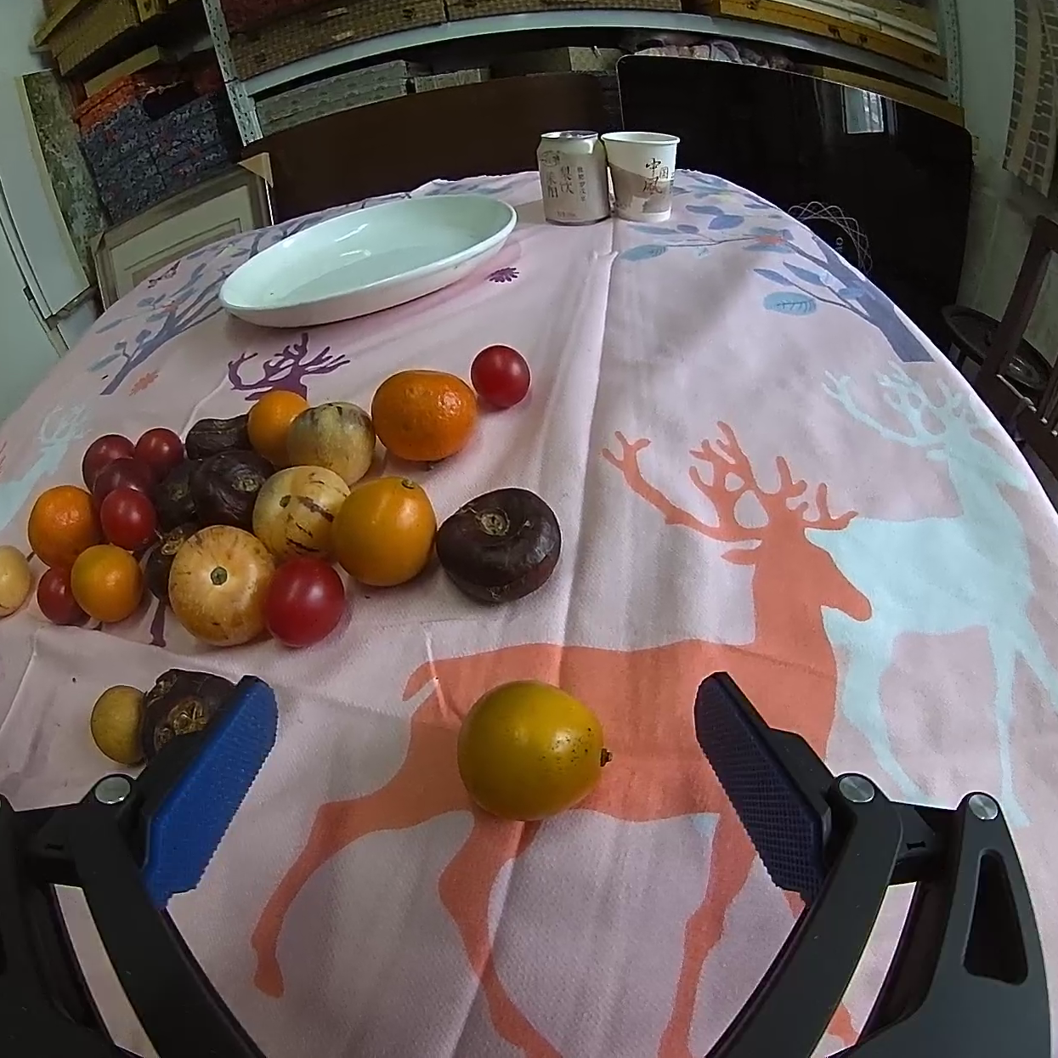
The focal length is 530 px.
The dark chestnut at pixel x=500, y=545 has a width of 4 cm.
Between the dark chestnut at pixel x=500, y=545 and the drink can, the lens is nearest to the dark chestnut.
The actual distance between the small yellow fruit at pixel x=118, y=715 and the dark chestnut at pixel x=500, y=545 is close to 15 cm.
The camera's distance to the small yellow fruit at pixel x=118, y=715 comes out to 14 cm.
